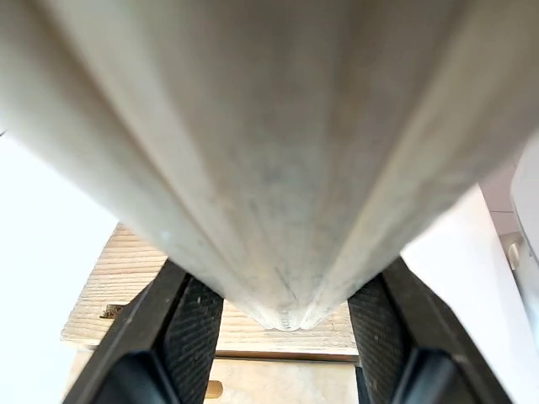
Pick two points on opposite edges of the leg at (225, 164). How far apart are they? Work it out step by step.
True size: about 8.4 cm
Endpoints: (50, 164), (500, 164)
Apparent size = 500 - 50 = 450 px
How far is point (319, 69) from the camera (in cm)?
3.3
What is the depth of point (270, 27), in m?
0.030
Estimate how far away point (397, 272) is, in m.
0.067
